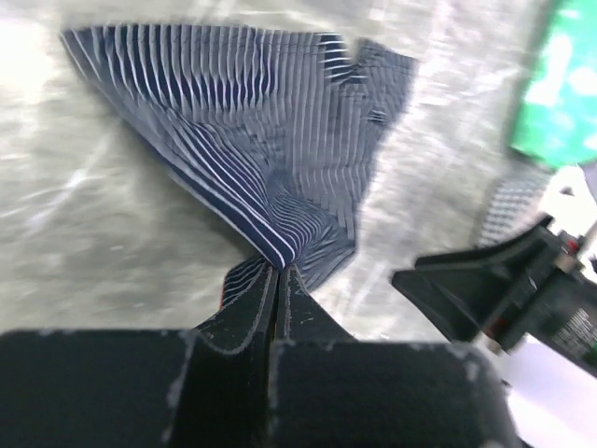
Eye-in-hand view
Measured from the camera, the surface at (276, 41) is 27.1 centimeters away.
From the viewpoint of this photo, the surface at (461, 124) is 44.9 centimeters away.
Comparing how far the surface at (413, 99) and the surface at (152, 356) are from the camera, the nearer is the surface at (152, 356).
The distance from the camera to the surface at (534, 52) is 51.6 centimeters.
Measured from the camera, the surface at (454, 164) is 45.9 centimeters away.
